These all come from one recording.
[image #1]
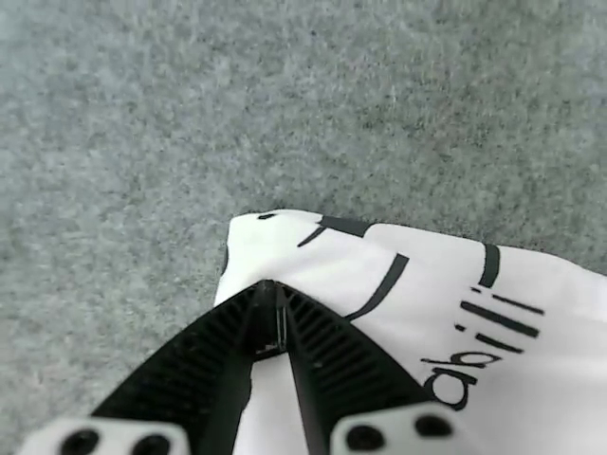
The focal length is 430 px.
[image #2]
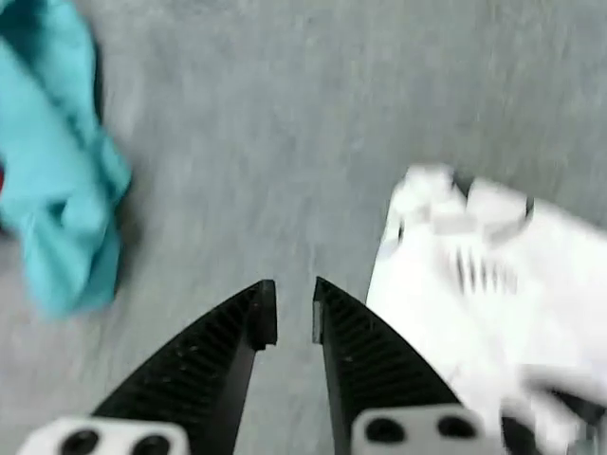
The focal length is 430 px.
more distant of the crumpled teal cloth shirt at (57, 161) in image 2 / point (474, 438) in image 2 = The crumpled teal cloth shirt at (57, 161) in image 2.
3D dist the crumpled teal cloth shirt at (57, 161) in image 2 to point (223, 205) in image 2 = 0.092 m.
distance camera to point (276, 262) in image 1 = 0.128 m.
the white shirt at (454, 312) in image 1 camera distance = 0.130 m.
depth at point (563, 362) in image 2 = 0.275 m.
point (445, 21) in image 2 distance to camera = 0.273 m.
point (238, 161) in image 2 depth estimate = 0.266 m.
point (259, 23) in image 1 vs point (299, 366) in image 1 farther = Point (259, 23) in image 1.
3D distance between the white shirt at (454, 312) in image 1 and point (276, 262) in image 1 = 0.056 m.
